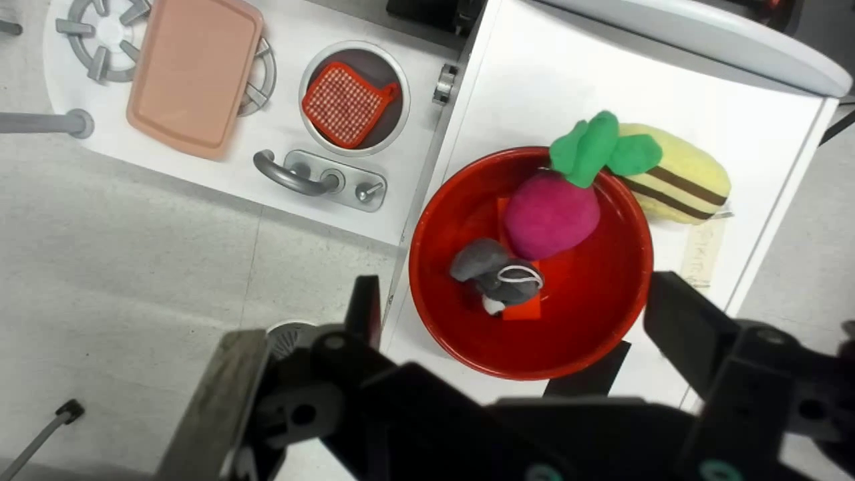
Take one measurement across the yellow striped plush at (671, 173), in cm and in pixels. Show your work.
True span ~ 5.5 cm
Edge pixels: (663, 218), (679, 138)
Apparent span = sqrt((679 - 663)**2 + (218 - 138)**2) = 82 px
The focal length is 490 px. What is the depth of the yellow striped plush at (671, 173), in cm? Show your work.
Distance from the camera = focal length * true span / apparent span = 490 * 5.5 / 82 = 32.9 cm
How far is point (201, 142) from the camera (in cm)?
72.5
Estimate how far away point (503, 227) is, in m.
0.339
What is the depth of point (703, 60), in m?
0.346
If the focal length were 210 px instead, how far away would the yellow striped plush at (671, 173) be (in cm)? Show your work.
Distance from the camera = focal length * true span / apparent span = 210 * 5.5 / 82 = 14.1 cm
